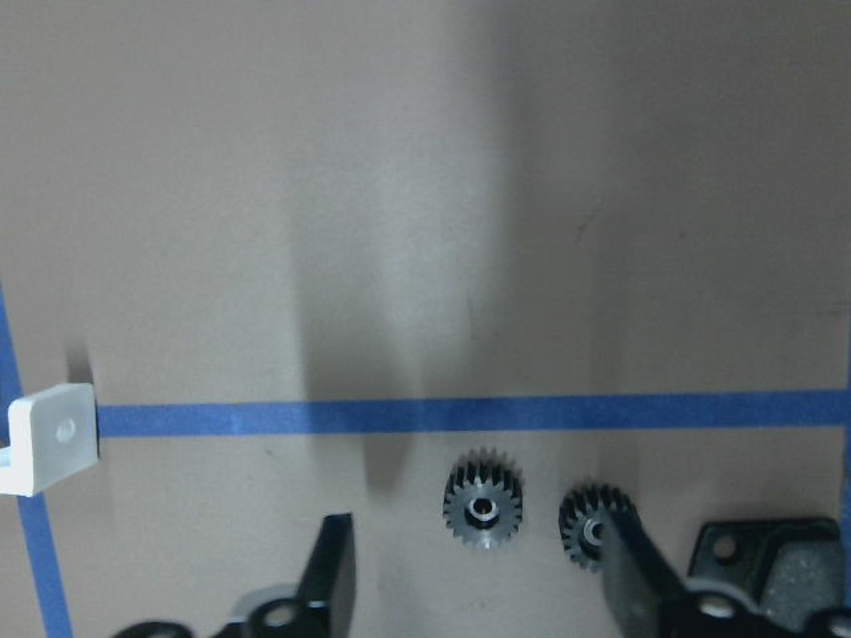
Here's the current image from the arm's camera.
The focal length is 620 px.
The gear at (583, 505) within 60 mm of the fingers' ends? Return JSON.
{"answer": true}

